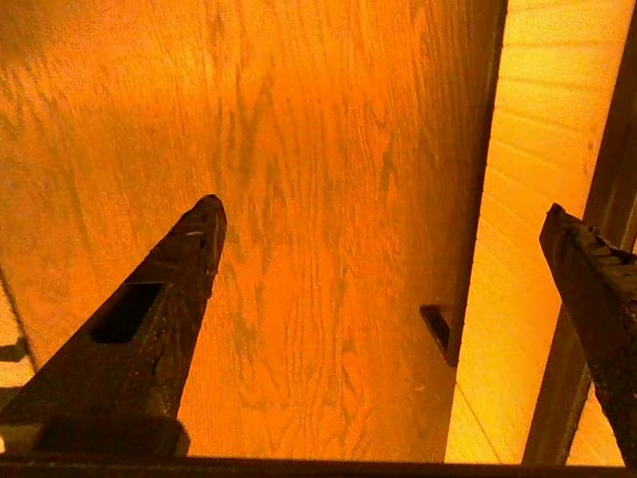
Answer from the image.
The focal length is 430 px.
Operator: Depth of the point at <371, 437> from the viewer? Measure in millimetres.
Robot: 596 millimetres
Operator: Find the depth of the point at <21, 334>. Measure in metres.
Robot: 0.464 metres
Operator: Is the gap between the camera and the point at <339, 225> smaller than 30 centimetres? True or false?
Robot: False
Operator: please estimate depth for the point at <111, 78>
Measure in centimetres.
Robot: 38.1 centimetres
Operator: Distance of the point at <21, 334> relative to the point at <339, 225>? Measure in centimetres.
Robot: 35.3 centimetres
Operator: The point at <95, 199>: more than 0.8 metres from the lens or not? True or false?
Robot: False
